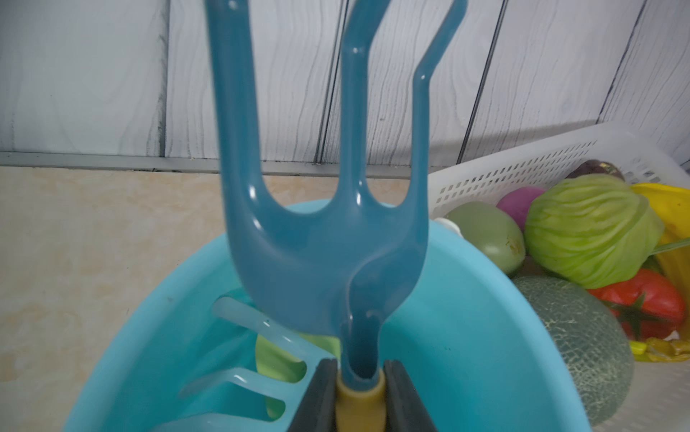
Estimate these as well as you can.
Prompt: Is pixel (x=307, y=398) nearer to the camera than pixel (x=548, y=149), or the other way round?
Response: pixel (x=307, y=398)

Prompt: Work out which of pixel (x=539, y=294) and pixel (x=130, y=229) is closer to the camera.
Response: pixel (x=539, y=294)

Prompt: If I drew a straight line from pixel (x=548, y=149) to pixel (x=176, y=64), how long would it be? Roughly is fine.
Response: 41 centimetres

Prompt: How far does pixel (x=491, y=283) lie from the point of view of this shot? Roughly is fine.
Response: 12 centimetres

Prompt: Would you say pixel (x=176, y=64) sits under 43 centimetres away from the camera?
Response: yes

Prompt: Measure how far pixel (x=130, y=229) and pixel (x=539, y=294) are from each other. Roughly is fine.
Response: 43 centimetres

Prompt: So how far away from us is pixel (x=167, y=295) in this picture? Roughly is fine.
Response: 11 centimetres

